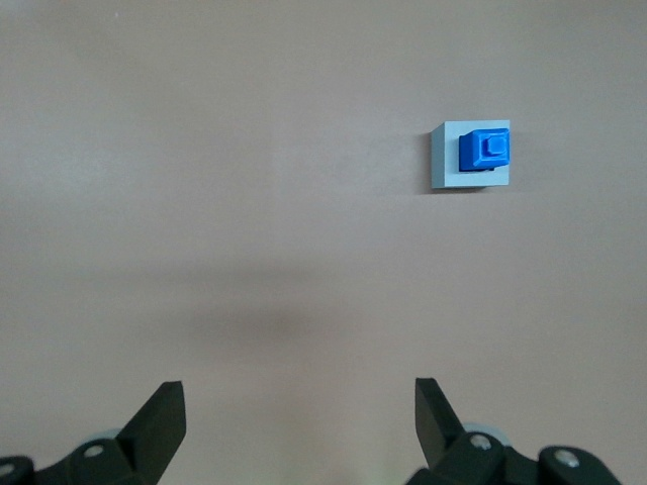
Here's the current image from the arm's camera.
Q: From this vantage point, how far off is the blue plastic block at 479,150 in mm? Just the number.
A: 492
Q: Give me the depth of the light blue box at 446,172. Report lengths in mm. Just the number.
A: 553
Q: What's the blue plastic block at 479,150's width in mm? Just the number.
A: 65
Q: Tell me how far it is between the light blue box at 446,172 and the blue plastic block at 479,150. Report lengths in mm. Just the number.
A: 68
